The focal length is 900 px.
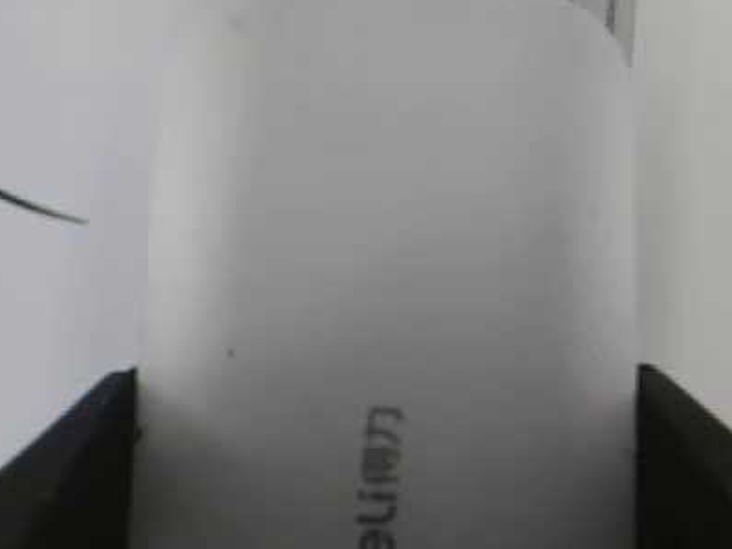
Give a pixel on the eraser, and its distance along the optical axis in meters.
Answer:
[383,200], 0.106 meters

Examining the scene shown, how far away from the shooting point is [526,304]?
105 millimetres

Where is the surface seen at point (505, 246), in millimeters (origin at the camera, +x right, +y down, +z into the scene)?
(17, -3, 105)

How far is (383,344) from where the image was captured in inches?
4.15

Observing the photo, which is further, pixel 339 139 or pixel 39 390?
pixel 39 390

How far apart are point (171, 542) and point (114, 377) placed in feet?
0.072

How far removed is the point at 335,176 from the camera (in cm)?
10.7

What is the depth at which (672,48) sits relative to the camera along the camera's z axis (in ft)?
0.845

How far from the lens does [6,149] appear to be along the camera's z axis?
0.239m

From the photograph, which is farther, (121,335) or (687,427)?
(121,335)

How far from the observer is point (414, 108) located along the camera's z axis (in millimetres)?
107

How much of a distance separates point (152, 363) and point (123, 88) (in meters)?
0.153

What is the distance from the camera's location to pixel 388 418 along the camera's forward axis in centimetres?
10.5

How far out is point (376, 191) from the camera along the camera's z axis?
0.349 ft

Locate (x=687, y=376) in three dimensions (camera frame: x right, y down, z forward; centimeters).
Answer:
(8.9, 2.8, 24.9)

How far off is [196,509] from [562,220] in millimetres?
54

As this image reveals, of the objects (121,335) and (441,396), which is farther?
(121,335)

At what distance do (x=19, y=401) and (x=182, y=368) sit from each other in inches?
5.71
